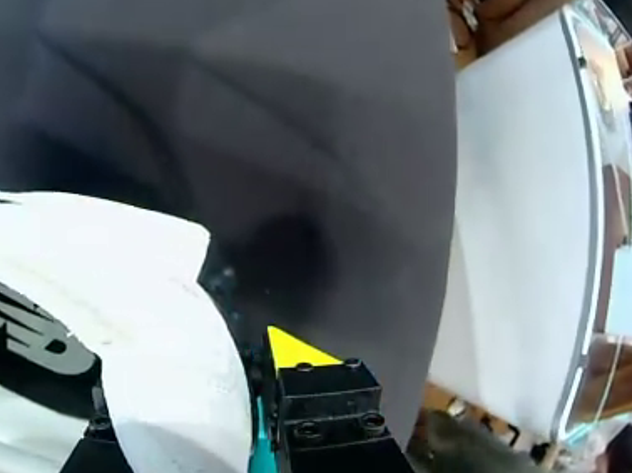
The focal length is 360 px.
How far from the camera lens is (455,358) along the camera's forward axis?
1004mm

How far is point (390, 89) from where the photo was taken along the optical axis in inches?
17.60

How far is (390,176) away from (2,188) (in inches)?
18.69

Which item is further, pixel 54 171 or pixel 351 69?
pixel 351 69

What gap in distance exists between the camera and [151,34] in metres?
0.34

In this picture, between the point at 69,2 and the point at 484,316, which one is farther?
the point at 484,316

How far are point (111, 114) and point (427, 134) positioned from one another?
1.341ft

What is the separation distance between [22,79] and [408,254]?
537 mm

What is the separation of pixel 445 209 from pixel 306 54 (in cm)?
28.0

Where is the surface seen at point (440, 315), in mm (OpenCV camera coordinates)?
(181, 113, 477)

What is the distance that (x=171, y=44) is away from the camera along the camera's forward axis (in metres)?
0.35

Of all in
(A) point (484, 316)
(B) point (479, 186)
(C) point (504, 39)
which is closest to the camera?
(A) point (484, 316)

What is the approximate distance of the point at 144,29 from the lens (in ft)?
1.10

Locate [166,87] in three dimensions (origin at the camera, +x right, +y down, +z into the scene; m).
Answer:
(-0.164, -0.167, 0.347)

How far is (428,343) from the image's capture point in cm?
47.0

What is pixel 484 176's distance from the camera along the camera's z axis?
1007mm

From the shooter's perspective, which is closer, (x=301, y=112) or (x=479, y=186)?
(x=301, y=112)

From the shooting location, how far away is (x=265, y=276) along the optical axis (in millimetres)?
387

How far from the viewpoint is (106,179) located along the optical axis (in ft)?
1.07

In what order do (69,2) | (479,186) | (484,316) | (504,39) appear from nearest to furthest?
1. (69,2)
2. (484,316)
3. (479,186)
4. (504,39)

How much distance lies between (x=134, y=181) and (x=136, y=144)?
0.04m

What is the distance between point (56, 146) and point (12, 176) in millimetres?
66

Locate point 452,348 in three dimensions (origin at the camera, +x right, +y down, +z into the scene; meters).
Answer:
(0.442, 0.356, 1.029)
